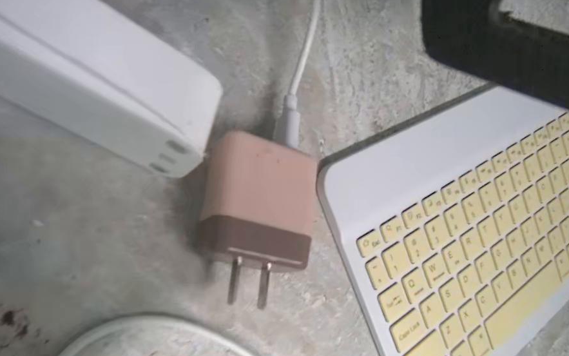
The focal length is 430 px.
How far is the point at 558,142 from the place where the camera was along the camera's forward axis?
30.0 centimetres

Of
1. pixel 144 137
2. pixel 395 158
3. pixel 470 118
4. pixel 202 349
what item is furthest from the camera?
pixel 470 118

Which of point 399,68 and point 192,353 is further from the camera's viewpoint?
point 399,68

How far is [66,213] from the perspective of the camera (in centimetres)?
16.1

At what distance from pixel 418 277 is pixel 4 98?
0.624 ft

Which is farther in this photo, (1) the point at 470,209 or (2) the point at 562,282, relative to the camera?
(2) the point at 562,282

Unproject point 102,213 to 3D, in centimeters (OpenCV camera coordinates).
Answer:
(-6.6, 1.4, 16.6)

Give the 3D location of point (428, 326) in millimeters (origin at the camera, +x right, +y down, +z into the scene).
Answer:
(78, 75, 218)

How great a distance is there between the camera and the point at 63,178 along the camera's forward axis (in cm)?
16.3

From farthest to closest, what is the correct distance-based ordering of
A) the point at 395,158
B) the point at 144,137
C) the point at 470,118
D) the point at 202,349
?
1. the point at 470,118
2. the point at 395,158
3. the point at 202,349
4. the point at 144,137

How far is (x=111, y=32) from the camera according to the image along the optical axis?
137 millimetres

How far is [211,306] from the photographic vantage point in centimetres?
17.6

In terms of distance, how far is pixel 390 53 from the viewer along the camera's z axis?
0.804 ft

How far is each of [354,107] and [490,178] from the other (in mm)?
103

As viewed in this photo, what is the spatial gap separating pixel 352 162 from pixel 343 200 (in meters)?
0.02

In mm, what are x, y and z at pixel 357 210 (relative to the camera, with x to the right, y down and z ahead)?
(37, 16, 213)

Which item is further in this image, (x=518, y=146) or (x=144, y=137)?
(x=518, y=146)

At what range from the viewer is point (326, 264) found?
0.667ft

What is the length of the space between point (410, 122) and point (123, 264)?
0.536ft

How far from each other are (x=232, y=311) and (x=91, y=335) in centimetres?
5.3

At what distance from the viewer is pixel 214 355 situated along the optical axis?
0.564 ft

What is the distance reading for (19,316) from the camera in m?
0.15

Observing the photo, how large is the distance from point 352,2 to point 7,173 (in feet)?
0.57
